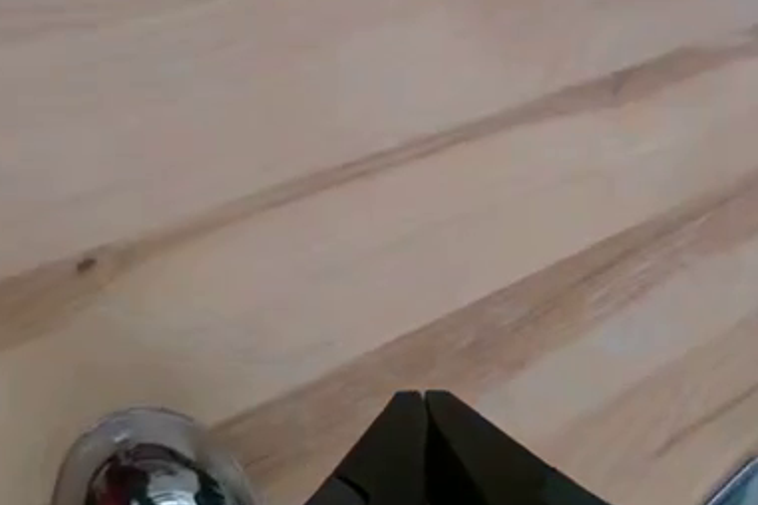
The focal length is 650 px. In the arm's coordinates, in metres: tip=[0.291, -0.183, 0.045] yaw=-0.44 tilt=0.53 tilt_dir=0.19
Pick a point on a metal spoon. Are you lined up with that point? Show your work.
Metal spoon: pixel (156, 492)
Where the gripper would land: (306, 368)
Offset right in the image ≈ -0.038 m
Offset up in the image ≈ -0.019 m
Image right, in the arm's axes = (cos(yaw), sin(yaw)) = (cos(-0.44), sin(-0.44)) = (0.905, -0.426)
Image up, in the arm's axes = (-sin(yaw), cos(yaw)) = (0.426, 0.905)
Move = offset right × image right + offset up × image up = -0.038 × (0.905, -0.426) + (-0.019) × (0.426, 0.905) = (-0.042, -0.001) m
Goal = tip + move = (0.291, -0.183) + (-0.042, -0.001) = (0.249, -0.184) m
Length of the move = √((-0.042)² + (-0.001)²) = 0.042 m
Lined up (within 0.02 m)? 0.042 ≥ 0.02, so no
